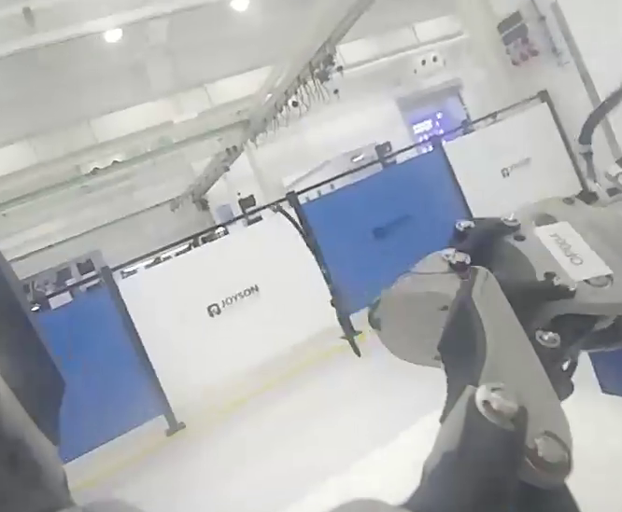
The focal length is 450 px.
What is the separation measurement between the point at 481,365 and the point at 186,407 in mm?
3308

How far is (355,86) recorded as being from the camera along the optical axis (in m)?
5.694

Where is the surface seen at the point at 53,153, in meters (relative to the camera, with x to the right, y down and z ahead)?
(-3.158, -1.273, 5.090)

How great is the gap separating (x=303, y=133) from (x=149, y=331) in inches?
145.40

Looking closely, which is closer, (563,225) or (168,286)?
(563,225)

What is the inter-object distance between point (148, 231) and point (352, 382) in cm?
405.6

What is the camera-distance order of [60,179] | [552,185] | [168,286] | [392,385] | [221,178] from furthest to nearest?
[221,178] → [60,179] → [552,185] → [168,286] → [392,385]

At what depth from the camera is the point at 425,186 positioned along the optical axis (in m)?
3.858

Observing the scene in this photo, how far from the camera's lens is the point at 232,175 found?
605.8cm

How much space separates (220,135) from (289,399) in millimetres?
4215

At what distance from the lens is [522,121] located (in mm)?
4225

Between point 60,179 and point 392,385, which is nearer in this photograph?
point 392,385

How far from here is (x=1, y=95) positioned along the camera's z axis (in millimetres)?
4383

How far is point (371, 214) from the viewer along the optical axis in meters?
3.659

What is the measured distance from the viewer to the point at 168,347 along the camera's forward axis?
3049 millimetres

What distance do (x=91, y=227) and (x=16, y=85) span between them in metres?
1.894

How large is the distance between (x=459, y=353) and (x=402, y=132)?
19.257 feet

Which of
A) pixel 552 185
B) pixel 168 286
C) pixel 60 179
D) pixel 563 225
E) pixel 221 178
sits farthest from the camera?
pixel 221 178

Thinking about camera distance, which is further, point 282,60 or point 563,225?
point 282,60

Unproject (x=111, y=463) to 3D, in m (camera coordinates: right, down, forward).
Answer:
(-1.308, 1.385, 2.789)

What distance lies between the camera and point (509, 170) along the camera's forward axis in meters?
4.152

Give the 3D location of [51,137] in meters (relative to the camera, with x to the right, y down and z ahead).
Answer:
(-3.175, -1.467, 5.069)

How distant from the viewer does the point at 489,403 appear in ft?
0.279
